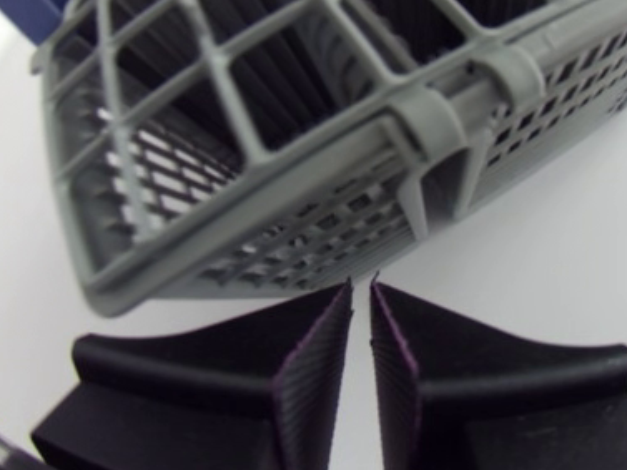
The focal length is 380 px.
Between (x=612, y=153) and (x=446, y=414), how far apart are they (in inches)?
8.51

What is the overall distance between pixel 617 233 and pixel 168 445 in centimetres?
22.6

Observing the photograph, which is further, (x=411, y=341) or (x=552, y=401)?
(x=411, y=341)

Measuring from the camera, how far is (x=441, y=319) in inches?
2.67

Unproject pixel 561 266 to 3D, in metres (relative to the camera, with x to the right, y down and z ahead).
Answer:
(0.133, 0.021, 0.172)

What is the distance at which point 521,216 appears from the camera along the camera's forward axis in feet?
0.60

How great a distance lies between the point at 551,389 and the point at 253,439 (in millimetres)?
36

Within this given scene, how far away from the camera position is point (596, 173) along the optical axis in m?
0.17

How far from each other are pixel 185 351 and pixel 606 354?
0.06m

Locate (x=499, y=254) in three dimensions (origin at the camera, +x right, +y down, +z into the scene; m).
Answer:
(0.099, 0.013, 0.185)

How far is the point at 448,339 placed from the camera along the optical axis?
0.06 m

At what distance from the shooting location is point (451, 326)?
64mm

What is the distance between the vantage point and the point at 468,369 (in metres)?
0.04

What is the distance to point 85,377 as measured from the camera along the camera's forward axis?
0.152ft

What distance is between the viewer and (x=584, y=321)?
164mm

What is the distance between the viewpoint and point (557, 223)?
176mm

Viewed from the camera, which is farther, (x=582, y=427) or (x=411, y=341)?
(x=411, y=341)

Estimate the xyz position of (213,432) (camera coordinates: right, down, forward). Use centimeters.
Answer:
(-1.3, 2.4, 4.1)

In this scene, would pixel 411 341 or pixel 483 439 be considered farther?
pixel 411 341

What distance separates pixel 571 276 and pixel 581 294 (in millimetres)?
12

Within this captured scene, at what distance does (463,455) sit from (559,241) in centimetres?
18.2
